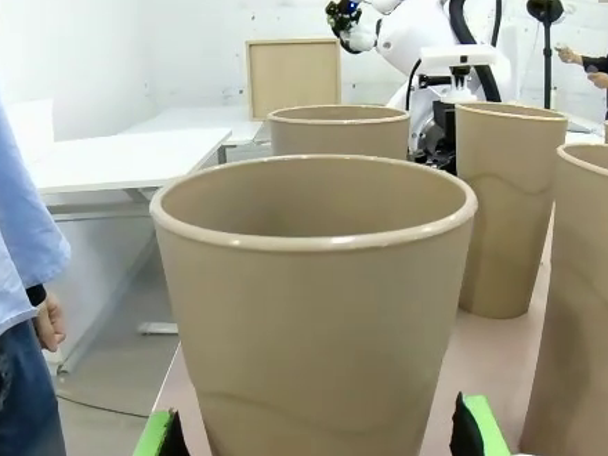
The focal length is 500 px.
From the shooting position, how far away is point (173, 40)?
121.42 inches

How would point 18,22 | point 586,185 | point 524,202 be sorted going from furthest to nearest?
point 18,22
point 524,202
point 586,185

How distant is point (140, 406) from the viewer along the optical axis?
5.323 ft

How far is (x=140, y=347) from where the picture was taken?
1985mm

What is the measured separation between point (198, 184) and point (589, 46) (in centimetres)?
385.0

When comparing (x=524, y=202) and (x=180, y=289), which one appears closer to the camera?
(x=180, y=289)

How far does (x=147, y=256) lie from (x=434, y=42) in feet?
8.105

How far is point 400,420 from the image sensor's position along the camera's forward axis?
0.123m

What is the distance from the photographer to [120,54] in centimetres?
257.0

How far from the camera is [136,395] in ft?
5.490

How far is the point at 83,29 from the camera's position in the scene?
2.058 metres

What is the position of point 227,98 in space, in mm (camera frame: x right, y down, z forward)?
(-503, -871, 3267)

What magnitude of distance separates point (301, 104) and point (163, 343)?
1.179 meters

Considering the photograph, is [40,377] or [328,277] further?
[40,377]

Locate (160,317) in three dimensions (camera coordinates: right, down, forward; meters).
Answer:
(-0.660, 0.409, 2.231)

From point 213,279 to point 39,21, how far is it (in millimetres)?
2015

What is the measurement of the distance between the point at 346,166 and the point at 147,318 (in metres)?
2.215

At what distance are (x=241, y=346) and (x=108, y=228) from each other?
234.1 cm

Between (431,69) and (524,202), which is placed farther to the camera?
(431,69)

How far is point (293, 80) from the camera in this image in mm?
2094

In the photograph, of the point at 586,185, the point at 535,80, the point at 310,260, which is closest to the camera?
the point at 310,260

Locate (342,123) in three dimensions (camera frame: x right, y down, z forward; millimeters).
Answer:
(21, -58, 273)

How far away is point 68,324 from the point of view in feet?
6.004
